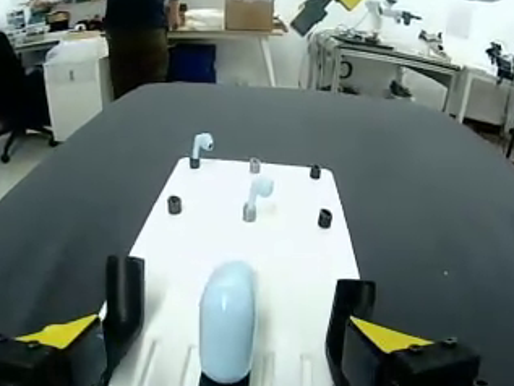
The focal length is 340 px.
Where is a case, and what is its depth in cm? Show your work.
Position in the image: (229, 320)
Opposite edges: (198, 321), (255, 321)
Apparent size = 255 - 198 = 57 px
True size ≈ 2.2 cm
Distance from the camera = focal length × true size / apparent size = 340 × 2.2 / 57 = 13.1 cm
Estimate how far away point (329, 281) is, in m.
0.213
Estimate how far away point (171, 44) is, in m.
2.690
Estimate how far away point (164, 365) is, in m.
0.158
